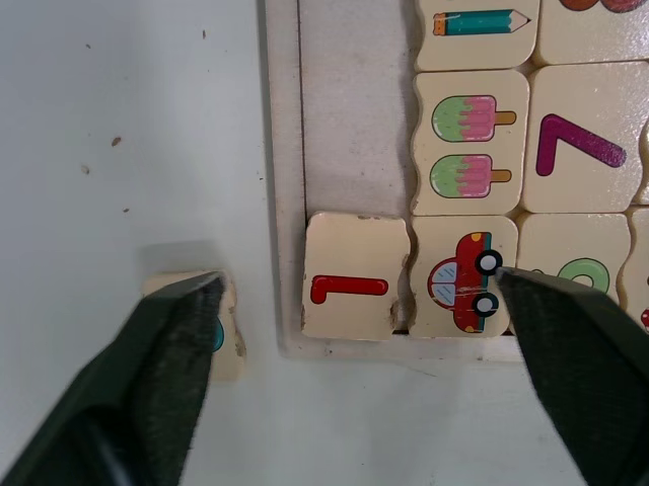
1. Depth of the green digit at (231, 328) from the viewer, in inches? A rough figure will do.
around 5 in
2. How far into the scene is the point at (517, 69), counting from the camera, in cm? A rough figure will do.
around 10 cm
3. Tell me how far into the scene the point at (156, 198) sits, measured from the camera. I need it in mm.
around 115 mm
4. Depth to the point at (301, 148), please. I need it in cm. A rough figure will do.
around 11 cm
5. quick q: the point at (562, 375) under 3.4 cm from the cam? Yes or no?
no
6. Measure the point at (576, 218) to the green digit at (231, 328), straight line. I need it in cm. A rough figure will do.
around 10 cm
